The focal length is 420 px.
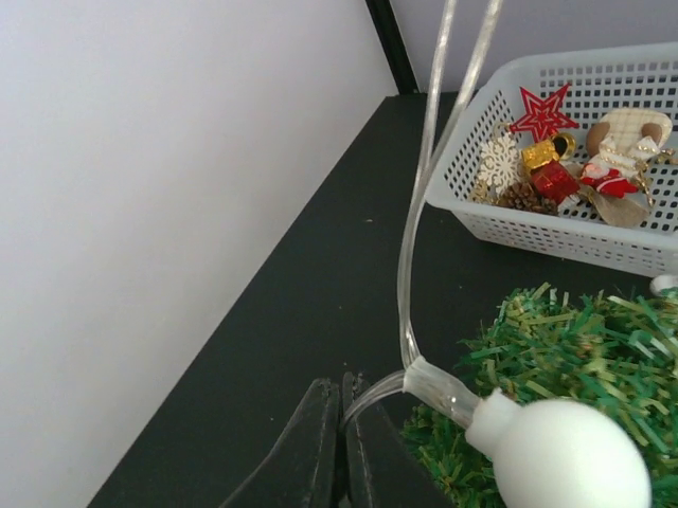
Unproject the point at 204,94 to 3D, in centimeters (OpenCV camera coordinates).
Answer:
(-17.8, -21.3, 54.3)

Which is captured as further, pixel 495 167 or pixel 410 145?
pixel 410 145

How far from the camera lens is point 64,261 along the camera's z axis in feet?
1.495

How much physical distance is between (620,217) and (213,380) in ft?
1.729

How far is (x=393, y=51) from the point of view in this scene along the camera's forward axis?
792 mm

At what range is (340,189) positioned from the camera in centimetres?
70.1

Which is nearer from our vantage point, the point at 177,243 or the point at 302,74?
the point at 177,243

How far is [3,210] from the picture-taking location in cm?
40.7

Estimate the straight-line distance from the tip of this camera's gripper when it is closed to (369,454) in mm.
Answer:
33

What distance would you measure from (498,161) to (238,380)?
0.433m

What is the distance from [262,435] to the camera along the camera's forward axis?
478mm

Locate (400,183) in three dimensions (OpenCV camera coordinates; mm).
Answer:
(93, -114, 646)

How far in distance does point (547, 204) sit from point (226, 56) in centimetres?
44.7

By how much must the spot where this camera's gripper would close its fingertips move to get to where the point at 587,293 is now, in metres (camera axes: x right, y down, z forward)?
(0.250, 0.004, 0.324)

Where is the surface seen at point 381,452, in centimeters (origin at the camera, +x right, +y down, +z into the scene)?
(0.6, 3.0, 6.4)

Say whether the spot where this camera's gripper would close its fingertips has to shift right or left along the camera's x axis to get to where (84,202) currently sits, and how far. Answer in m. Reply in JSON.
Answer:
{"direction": "left", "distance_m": 0.287}

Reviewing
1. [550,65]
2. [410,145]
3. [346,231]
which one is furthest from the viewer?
[410,145]

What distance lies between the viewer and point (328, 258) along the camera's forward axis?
610 millimetres

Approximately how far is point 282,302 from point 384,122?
1.308 feet

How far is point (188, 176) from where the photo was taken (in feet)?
1.800

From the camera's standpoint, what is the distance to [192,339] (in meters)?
0.601

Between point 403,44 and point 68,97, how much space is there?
0.594 metres

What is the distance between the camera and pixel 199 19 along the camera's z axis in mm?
518

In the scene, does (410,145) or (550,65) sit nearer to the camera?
(550,65)

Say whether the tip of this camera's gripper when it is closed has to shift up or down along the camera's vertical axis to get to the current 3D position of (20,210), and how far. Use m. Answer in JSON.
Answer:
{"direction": "up", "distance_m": 0.081}

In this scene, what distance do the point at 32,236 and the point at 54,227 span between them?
0.022 meters

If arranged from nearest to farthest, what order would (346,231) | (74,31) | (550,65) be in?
(74,31) → (550,65) → (346,231)
